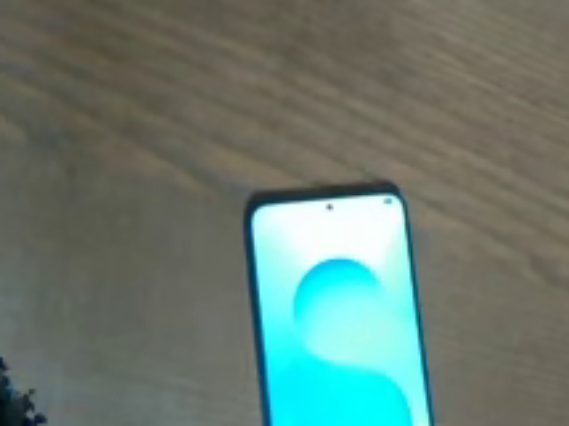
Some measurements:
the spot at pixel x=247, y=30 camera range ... 39cm
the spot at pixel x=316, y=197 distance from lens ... 39cm
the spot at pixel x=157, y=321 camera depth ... 37cm
